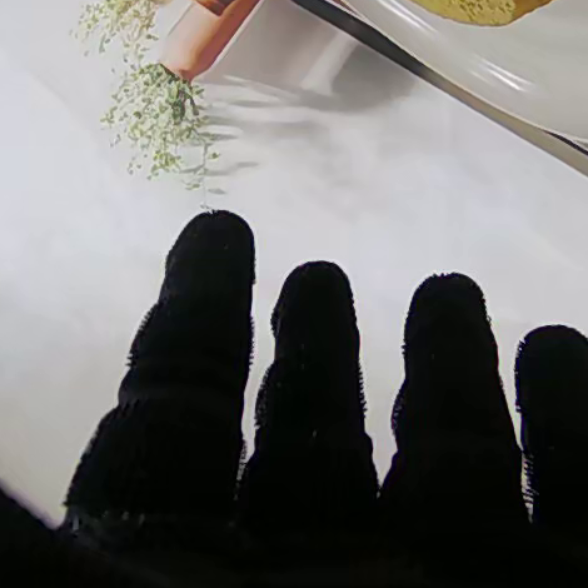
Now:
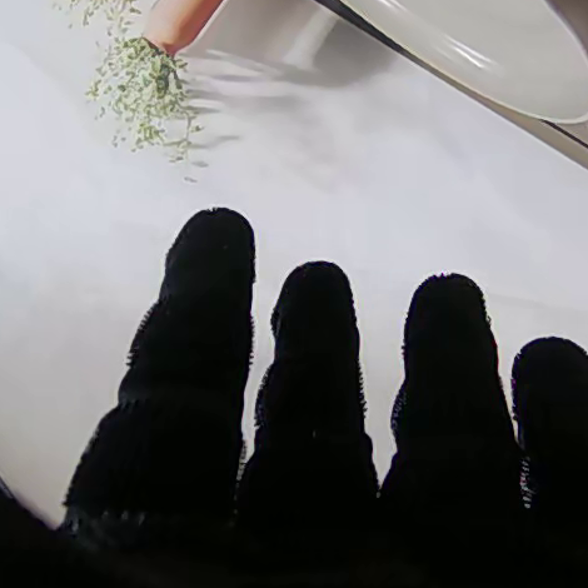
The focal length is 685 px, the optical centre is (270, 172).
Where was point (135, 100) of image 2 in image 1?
[151, 127]
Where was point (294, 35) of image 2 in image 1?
[312, 60]
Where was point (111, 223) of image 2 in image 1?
[126, 251]
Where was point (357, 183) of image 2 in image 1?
[378, 210]
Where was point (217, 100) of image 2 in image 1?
[234, 126]
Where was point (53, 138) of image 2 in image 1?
[67, 165]
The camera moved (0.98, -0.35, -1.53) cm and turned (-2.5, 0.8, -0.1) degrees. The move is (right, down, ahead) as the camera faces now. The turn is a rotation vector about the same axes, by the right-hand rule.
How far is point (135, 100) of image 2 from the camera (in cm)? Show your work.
In image 1: (151, 127)
Lens distortion: small
Without the rotation = (151, 127) rotated by (2.5, -0.8, 0.1) degrees = (141, 97)
Parallax in x = 141 - 135 = 6 px, too small to triangulate
Depth by eye ≈ 84.2 cm
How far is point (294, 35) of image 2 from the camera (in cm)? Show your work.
In image 1: (312, 60)
Lens distortion: small
Without the rotation = (312, 60) rotated by (2.5, -0.8, 0.1) degrees = (303, 29)
Parallax in x = 303 - 294 = 9 px, too small to triangulate
Depth by eye ≈ 78.2 cm
